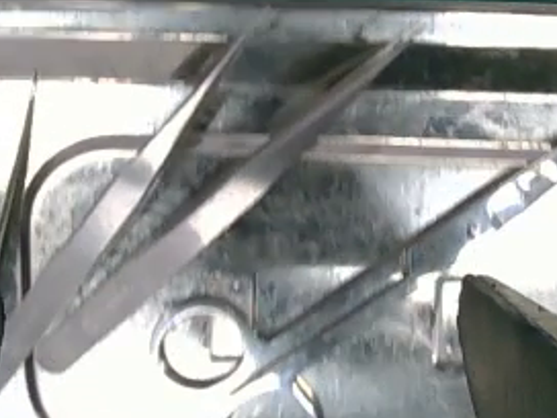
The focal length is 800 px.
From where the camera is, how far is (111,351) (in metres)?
0.217

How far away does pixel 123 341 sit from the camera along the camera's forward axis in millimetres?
216

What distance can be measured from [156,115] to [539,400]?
12.4 cm

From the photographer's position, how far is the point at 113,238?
209 mm

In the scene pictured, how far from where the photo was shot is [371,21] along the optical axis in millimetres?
193

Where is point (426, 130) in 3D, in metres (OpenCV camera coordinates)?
(0.037, -0.020, 0.200)

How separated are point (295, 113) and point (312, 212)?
0.026 metres

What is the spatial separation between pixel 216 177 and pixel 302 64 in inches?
1.42

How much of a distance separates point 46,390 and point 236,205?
2.92 inches

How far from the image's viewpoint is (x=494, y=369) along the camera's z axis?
12.7 centimetres

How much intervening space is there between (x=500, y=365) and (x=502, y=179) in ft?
0.291

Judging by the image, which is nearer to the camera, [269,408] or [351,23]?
[351,23]

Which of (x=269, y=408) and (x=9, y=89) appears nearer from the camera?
(x=9, y=89)

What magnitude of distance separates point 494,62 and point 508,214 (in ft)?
0.128

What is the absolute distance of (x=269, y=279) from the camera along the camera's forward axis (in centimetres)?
21.1

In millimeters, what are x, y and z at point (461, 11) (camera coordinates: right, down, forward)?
(45, -48, 192)

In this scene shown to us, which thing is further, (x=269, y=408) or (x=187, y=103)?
(x=269, y=408)

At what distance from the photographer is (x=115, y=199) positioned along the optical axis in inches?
8.12

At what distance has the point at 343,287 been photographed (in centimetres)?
21.1

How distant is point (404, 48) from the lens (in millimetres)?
195

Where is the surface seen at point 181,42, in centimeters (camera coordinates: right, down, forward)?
(-2.4, -4.1, 19.6)
